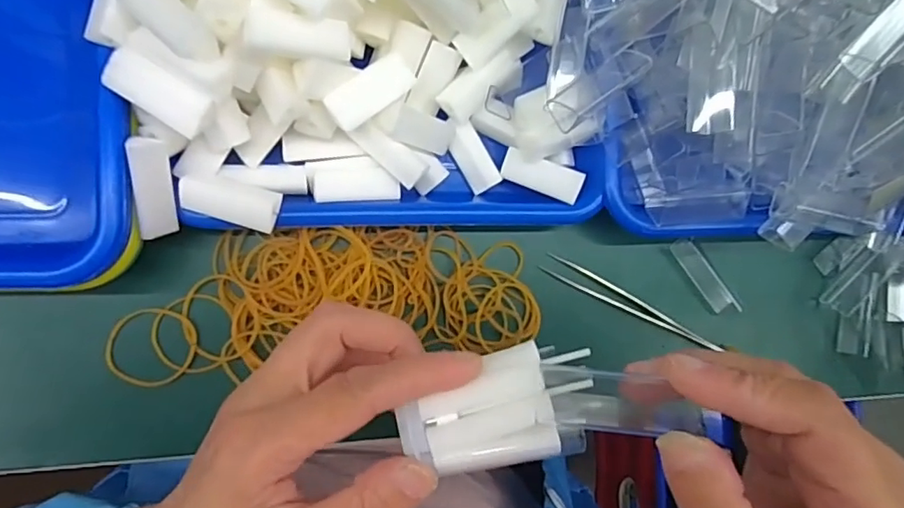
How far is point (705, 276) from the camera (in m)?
0.337
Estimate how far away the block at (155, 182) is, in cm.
26.2
